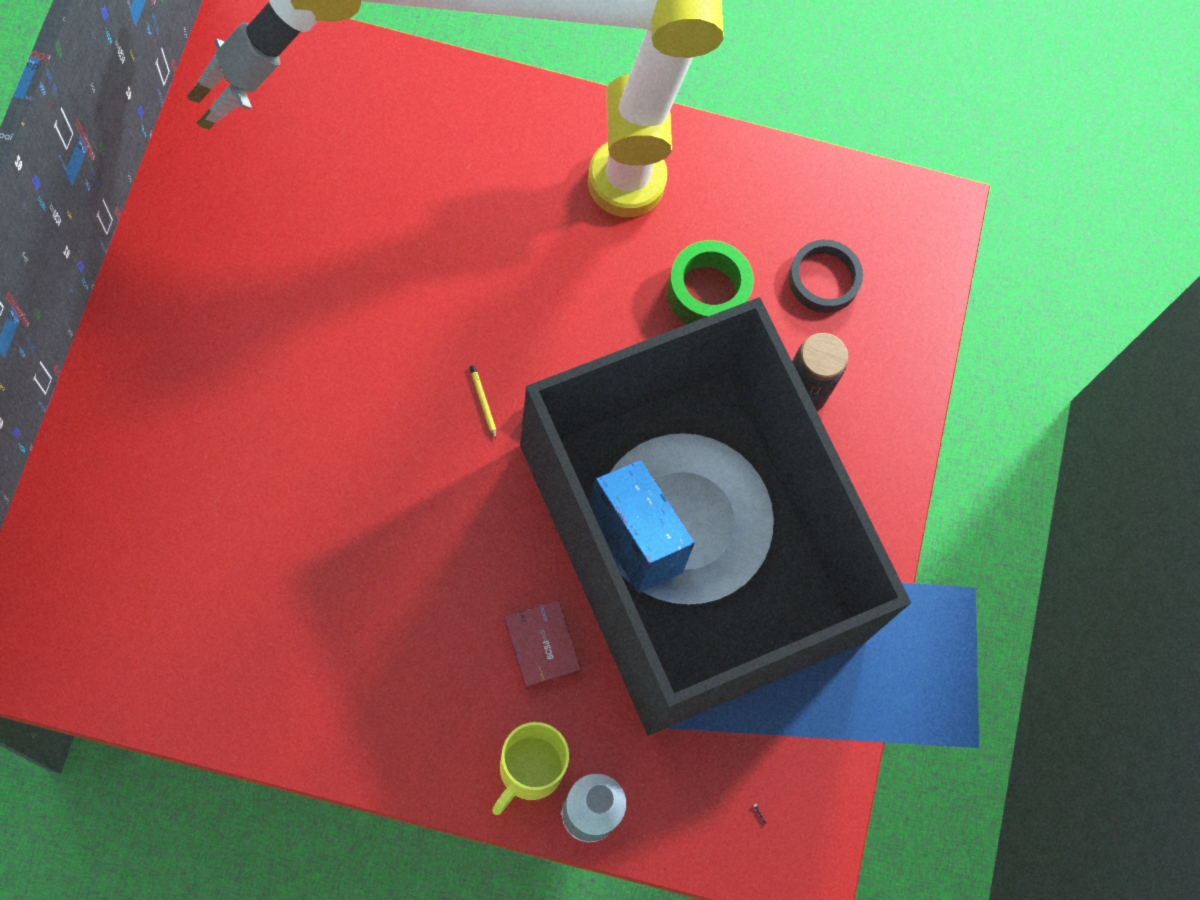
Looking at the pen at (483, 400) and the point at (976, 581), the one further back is the point at (976, 581).
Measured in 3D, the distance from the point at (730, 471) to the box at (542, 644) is 1.1 feet.
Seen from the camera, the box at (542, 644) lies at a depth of 6.6 feet.
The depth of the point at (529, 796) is 6.3 feet.
